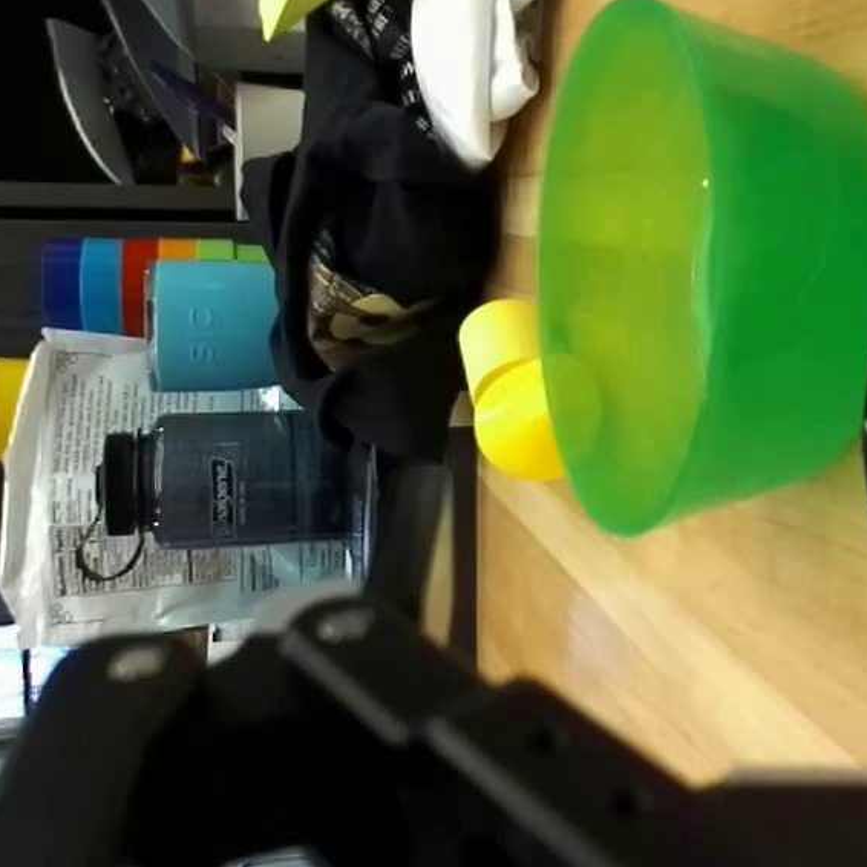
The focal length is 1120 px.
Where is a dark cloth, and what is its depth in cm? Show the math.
Pixel: (368, 209)
Edges: (333, 1), (418, 457)
Span in the image = √((418 - 333)² + (457 - 1)²) = 464 px
Physical span ≈ 23.3 cm
Depth = focal length · physical span / span in the image = 1120 · 23.3 / 464 = 56.2 cm
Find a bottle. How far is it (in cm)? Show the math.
Pixel: (225, 480)
Edges: (221, 414), (225, 546)
Span in the image = √((225 - 221)² + (546 - 414)²) = 132 px
Physical span ≈ 8.4 cm
Depth = focal length · physical span / span in the image = 1120 · 8.4 / 132 = 71.3 cm
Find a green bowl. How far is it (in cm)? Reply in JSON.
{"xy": [716, 173], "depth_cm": 19.8}
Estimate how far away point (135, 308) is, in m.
0.80
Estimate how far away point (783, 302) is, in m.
0.21
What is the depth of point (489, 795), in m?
0.08
